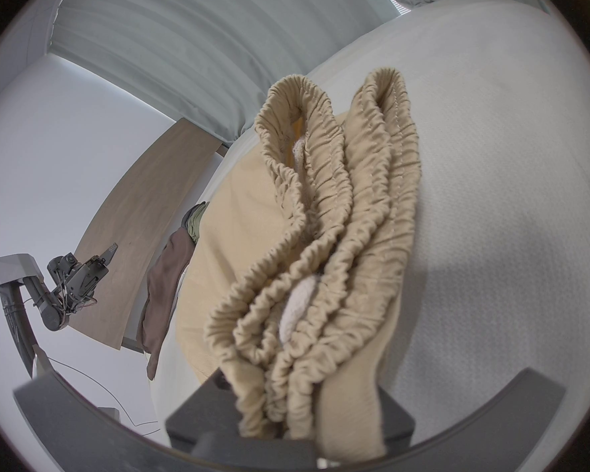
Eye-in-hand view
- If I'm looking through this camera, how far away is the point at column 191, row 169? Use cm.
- 100.0 cm
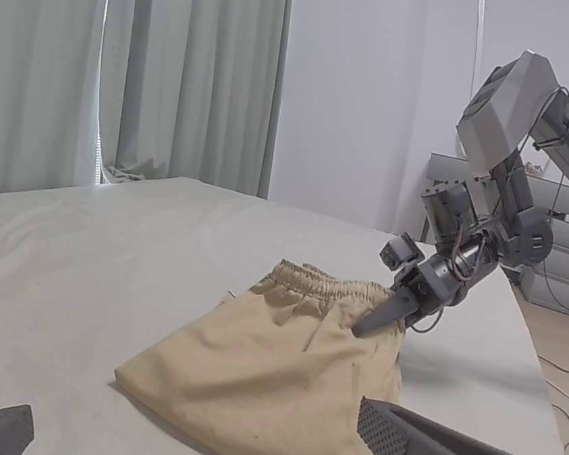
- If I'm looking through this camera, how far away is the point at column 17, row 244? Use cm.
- 55.8 cm
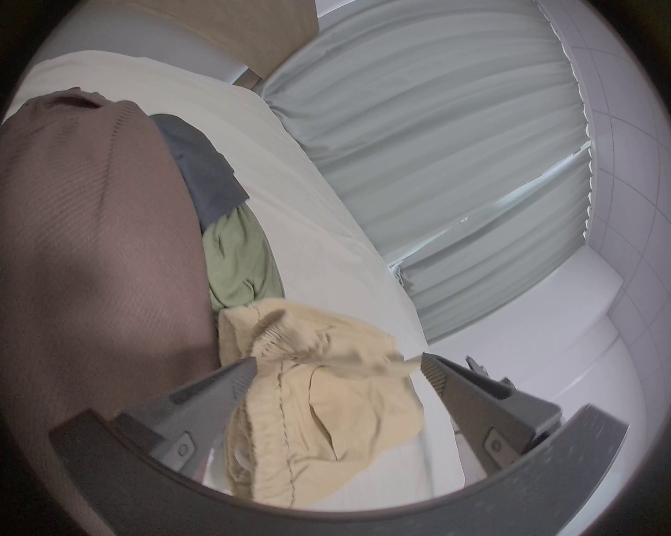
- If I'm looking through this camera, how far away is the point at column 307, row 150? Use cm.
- 88.3 cm
